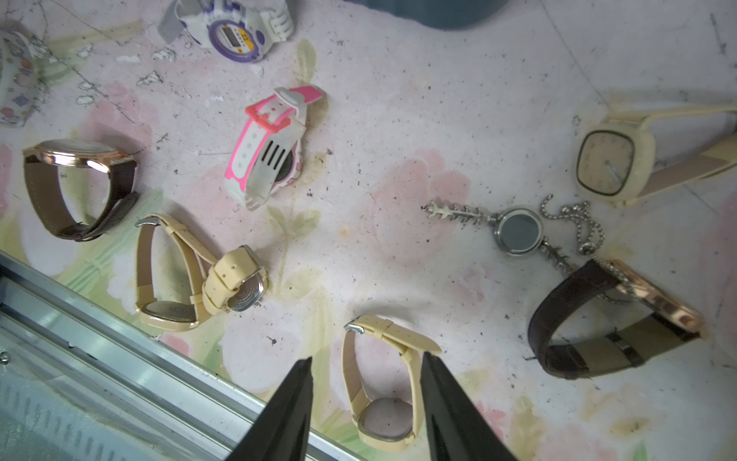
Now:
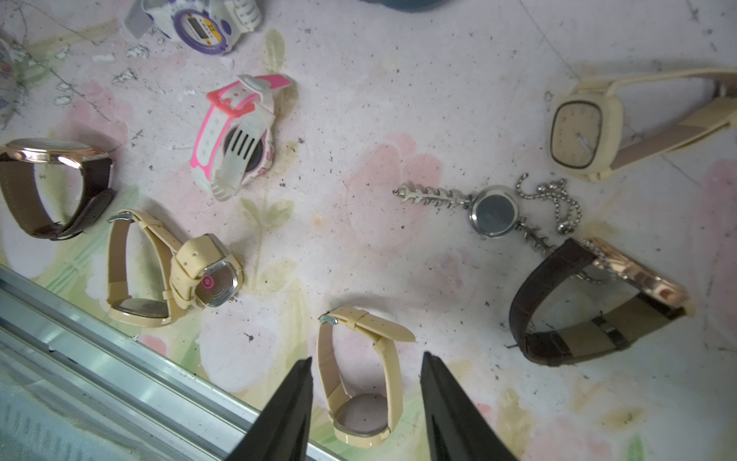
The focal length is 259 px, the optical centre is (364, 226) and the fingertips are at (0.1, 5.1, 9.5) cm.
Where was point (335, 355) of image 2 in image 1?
[356, 360]
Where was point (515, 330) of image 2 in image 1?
[535, 344]
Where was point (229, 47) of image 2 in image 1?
[260, 56]
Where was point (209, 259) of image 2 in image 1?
[246, 272]
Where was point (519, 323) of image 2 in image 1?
[540, 338]
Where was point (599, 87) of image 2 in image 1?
[632, 120]
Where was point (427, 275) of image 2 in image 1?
[449, 287]
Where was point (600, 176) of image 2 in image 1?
[626, 203]
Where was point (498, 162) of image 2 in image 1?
[524, 182]
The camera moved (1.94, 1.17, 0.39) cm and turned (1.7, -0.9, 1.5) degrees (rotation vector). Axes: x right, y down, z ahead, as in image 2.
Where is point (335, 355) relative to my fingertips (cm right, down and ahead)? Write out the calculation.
In image 1: (356, 360)
Lens distortion: small
Without the rotation = (356, 360) rotated by (-1.7, 0.9, -1.5) degrees = (364, 370)
Parallax in x = 364 − 335 = 29 px
Pixels from centre = 364 − 364 = 0 px
Depth = (focal length × move right − pixels from centre × move ahead) / parallax = (259 × 1.94 − 0 × 0.39) / 29 = (502.46 − 0) / 29 = 502.46 / 29 = 17.3 cm
Right of the camera ≈ -2.0 cm
Down from the camera ≈ 8.0 cm
From the fingertips = (right, down, depth) − fingertips = (-2.0, 8.0, 17.3) − (0.1, 5.1, 9.5) = (-2.1, 2.9, 7.8) cm
If I closed now, would that point be between the fingertips? no
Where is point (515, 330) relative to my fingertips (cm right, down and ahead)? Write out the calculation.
In image 1: (535, 344)
Lens distortion: small
Without the rotation = (535, 344) rotated by (-1.7, 0.9, -1.5) degrees = (547, 350)
Parallax in x = 547 − 515 = 32 px
Pixels from centre = 547 − 364 = 183 px
Depth = (focal length × move right − pixels from centre × move ahead) / parallax = (259 × 1.94 − 183 × 0.39) / 32 = (502.46 − 71.37) / 32 = 431.09 / 32 = 13.5 cm
Right of the camera ≈ 7.9 cm
Down from the camera ≈ 5.1 cm
From the fingertips = (right, down, depth) − fingertips = (7.9, 5.1, 13.5) − (0.1, 5.1, 9.5) = (7.8, 0.0, 4.0) cm
If I closed now, would that point be between the fingertips? no
